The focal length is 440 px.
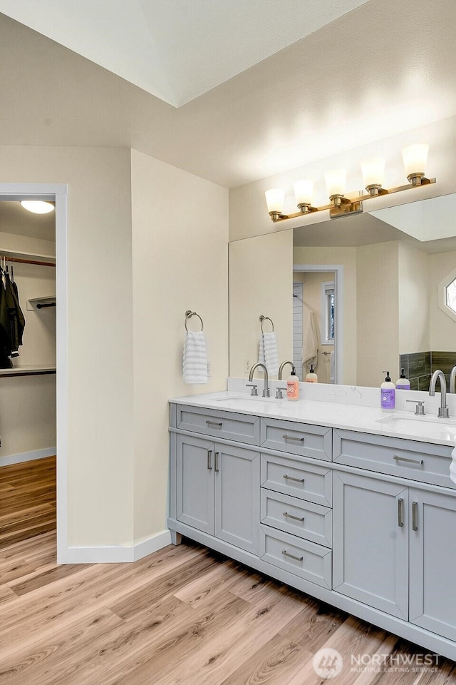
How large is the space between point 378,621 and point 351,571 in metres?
0.20

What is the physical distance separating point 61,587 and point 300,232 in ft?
7.92

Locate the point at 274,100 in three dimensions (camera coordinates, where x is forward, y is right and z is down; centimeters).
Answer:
(202, 22, -112)

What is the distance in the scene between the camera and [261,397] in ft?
9.52

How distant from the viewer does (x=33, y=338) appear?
4.72m

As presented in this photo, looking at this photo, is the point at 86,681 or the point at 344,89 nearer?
the point at 86,681

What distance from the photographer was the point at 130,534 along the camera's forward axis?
2.53 meters

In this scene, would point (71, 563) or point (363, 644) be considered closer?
point (363, 644)

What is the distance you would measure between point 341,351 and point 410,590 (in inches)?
50.6

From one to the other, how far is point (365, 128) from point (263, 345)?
1412 mm

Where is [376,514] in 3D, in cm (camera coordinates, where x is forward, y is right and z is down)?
(182, 62, 72)

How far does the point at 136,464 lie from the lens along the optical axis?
254 centimetres

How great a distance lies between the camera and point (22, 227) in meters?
4.29

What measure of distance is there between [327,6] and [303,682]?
2.42m

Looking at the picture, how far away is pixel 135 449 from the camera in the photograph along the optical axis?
253 cm

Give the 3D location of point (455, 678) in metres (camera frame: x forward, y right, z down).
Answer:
(1.63, 0.85, 1.25)

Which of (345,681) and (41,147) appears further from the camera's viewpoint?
(41,147)

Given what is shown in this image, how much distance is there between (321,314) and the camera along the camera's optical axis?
270cm

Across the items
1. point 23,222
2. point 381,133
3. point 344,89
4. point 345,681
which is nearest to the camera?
point 345,681

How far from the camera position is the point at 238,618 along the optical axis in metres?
2.01

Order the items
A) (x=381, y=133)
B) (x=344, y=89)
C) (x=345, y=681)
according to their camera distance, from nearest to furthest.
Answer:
1. (x=345, y=681)
2. (x=344, y=89)
3. (x=381, y=133)

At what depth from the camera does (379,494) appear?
5.97 ft

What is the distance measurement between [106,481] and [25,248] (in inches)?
124
